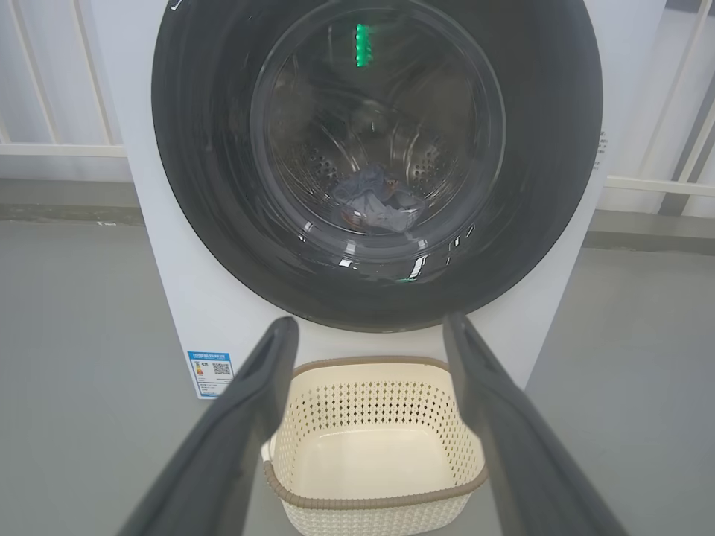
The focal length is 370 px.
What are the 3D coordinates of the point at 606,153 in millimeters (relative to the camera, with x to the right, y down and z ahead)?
(302, -138, 416)

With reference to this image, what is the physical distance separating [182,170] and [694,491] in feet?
2.816

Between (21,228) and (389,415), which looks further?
(21,228)

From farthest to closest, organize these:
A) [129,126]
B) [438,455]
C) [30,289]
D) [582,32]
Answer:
[30,289] > [438,455] > [129,126] > [582,32]

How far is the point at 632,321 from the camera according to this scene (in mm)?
906

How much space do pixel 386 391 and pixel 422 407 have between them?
6.9cm

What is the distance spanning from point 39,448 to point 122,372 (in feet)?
0.557

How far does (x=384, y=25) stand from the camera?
1.207 ft

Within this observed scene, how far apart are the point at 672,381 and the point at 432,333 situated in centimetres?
59.4

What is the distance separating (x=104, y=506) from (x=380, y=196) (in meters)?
0.595

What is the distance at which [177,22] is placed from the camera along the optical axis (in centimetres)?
33.1

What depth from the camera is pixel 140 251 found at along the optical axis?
1085 mm

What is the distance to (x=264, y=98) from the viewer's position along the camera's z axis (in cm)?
40.9

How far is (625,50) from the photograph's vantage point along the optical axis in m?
0.355

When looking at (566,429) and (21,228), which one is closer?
(566,429)

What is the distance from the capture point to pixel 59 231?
1.182 m

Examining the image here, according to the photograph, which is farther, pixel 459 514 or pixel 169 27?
pixel 459 514

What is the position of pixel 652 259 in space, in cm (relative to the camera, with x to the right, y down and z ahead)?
(105.5, -2.9, 122.2)

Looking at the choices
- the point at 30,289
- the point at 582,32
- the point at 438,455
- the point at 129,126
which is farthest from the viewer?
the point at 30,289

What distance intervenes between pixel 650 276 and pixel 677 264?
0.638 ft

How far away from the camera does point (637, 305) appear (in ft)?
3.175

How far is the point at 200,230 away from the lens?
1.457ft

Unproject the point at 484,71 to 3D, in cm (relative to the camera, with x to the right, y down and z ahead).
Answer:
(13.3, -20.6, 36.8)
